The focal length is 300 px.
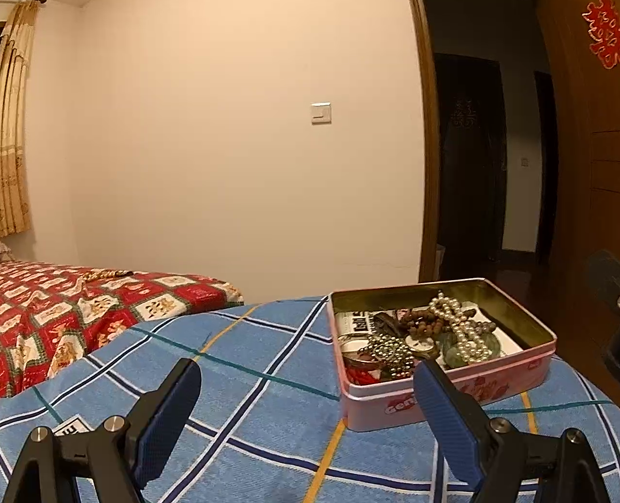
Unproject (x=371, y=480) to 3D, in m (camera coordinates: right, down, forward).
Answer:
(0.040, 0.143, 0.145)

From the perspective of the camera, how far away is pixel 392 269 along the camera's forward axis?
132.7 centimetres

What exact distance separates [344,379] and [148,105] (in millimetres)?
1790

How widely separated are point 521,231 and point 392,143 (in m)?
2.271

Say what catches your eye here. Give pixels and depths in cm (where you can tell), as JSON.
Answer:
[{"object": "light switch", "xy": [321, 113], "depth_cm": 121.5}, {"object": "pink tin", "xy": [393, 412], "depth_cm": 18.6}, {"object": "blue plaid blanket", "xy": [255, 431], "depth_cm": 19.2}, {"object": "white pearl strand", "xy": [460, 330]}]

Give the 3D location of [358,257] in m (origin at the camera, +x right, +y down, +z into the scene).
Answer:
(0.222, 0.027, 1.350)

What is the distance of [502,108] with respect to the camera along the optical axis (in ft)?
7.361

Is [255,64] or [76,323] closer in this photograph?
[76,323]

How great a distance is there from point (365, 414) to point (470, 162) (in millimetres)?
2918

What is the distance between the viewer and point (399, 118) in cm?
114.2

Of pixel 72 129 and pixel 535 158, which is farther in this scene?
pixel 535 158

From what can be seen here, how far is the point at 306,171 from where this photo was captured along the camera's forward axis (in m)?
1.300

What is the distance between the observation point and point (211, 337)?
1.000ft

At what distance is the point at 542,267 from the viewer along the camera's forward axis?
2.406 metres

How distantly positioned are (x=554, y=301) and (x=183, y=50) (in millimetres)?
2411

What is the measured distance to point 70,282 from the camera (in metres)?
0.551

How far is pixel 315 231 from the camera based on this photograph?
4.482ft

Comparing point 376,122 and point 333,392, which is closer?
point 333,392
